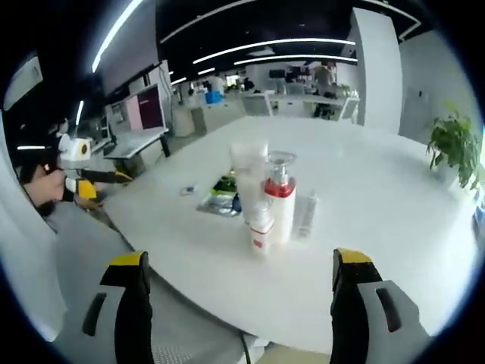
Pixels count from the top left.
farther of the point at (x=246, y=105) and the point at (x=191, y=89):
The point at (x=191, y=89)
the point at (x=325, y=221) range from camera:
295 millimeters
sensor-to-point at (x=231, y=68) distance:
4099 millimeters
